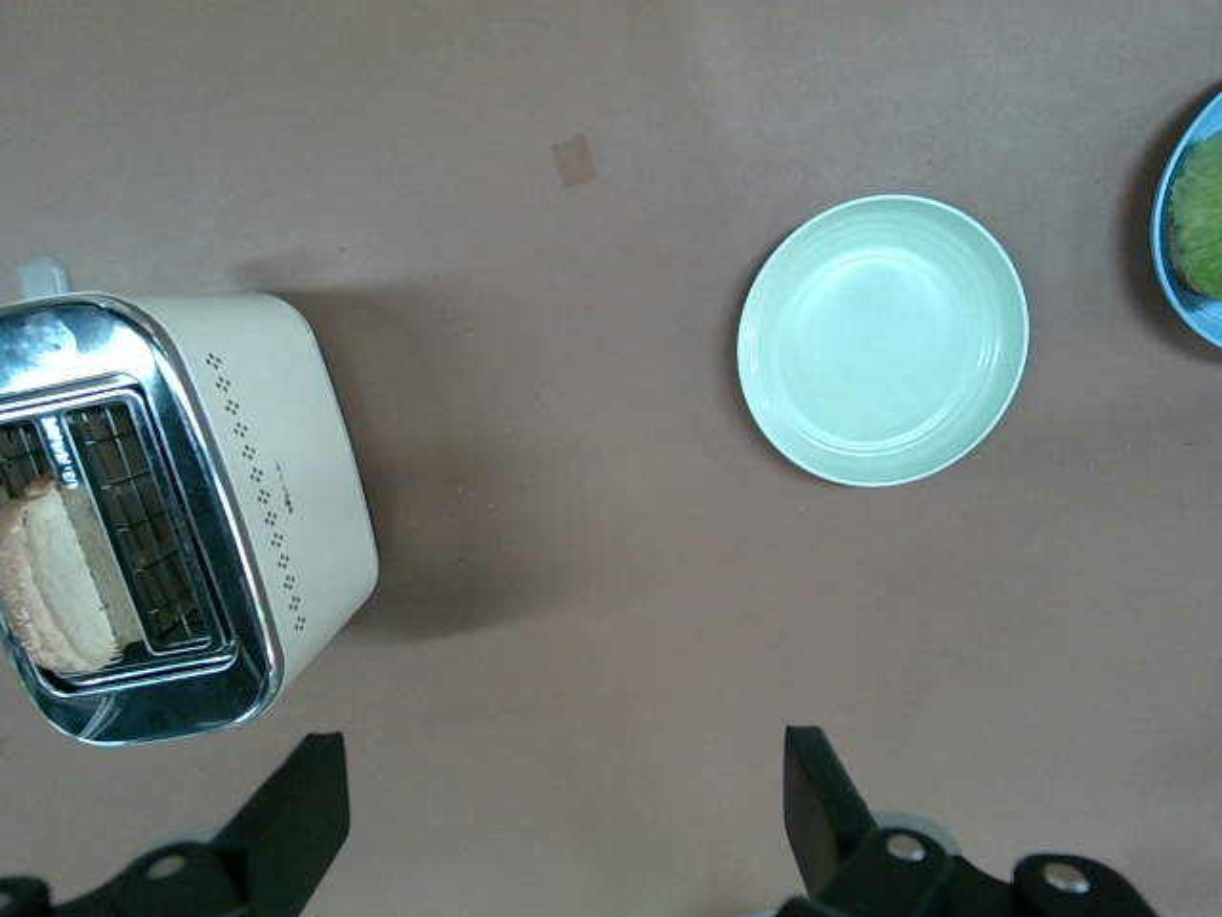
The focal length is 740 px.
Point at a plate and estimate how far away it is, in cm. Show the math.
Position in the image: (884, 333)
Opposite edges: (776, 446), (988, 234)
Size in pixels = sqrt((988 - 776)^2 + (446 - 234)^2) = 300 px
Physical size: about 19.9 cm
Depth = focal length * physical size / size in pixels = 740 * 19.9 / 300 = 49.1 cm
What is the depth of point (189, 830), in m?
0.65
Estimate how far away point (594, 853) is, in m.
0.64
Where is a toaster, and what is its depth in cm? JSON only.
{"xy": [180, 409], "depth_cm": 37.5}
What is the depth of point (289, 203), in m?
0.52
